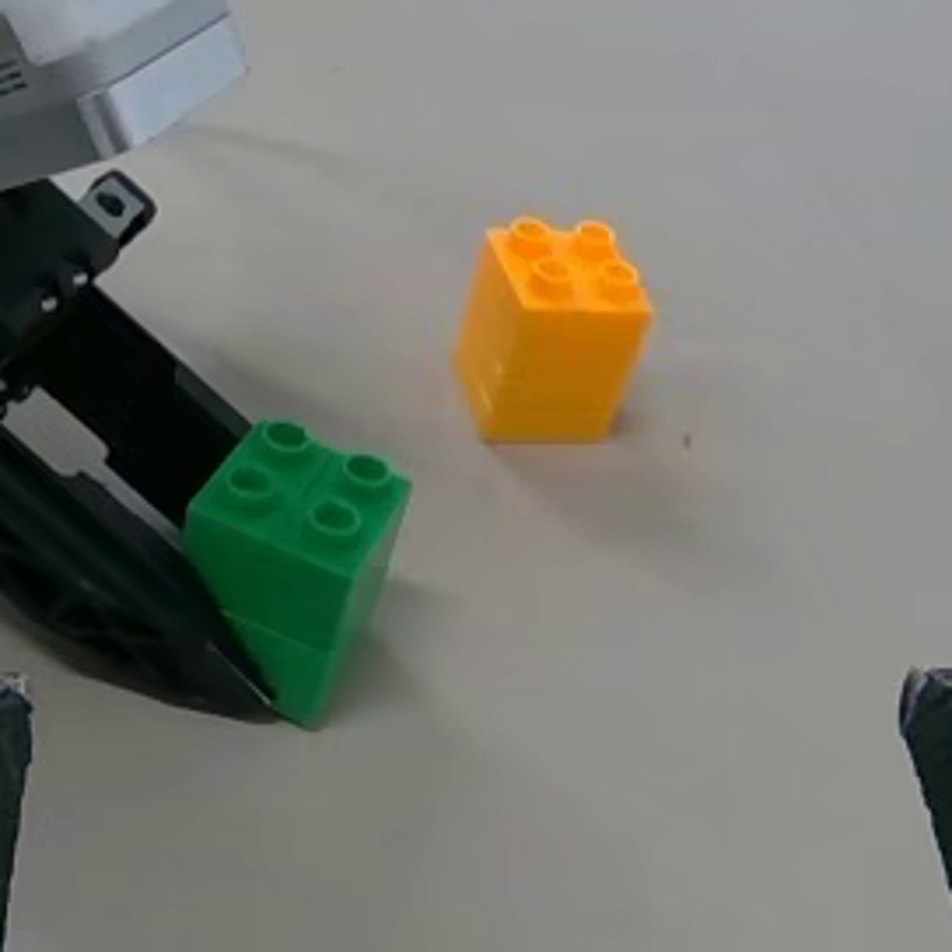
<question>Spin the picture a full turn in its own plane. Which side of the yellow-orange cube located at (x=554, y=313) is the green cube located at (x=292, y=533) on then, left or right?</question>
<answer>left</answer>
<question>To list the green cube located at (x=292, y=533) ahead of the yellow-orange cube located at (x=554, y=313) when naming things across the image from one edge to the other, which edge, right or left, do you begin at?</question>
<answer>left</answer>
